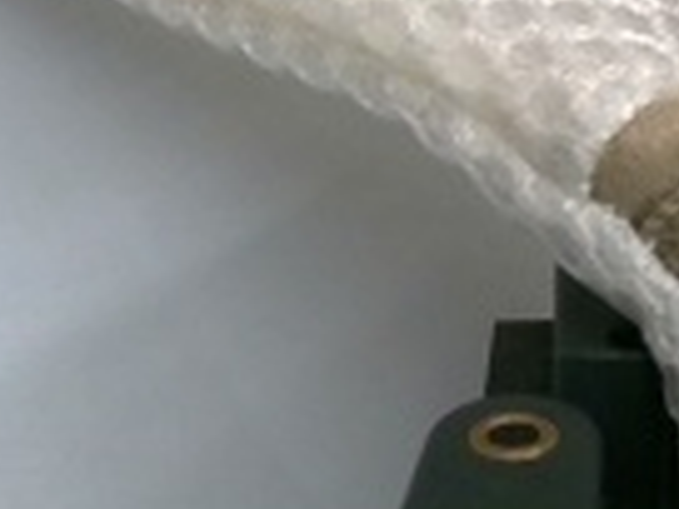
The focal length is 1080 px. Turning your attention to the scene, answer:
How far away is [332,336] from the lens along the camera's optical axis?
0.370 feet

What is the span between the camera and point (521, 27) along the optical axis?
71 millimetres

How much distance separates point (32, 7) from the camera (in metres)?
0.120

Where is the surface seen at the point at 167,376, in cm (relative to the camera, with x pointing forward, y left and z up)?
(10.7, 1.5, -1.1)

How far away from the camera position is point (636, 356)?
69 millimetres

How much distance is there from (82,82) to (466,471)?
2.79 inches

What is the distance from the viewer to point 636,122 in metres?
0.067

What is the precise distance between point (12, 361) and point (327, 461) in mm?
29

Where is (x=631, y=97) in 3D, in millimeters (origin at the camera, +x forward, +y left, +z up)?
(68, -19, 10)

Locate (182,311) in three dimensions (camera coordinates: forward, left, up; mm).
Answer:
(110, 14, -5)

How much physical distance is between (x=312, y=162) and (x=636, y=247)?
0.193ft

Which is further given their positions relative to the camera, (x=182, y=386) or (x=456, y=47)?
(x=182, y=386)

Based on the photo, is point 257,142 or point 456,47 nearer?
point 456,47

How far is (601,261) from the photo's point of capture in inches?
2.68

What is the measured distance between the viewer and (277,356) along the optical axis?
0.110m

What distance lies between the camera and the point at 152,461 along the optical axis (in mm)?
103

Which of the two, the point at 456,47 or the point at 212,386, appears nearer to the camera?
the point at 456,47

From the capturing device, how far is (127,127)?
11.7 cm

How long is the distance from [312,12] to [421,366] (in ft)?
0.157
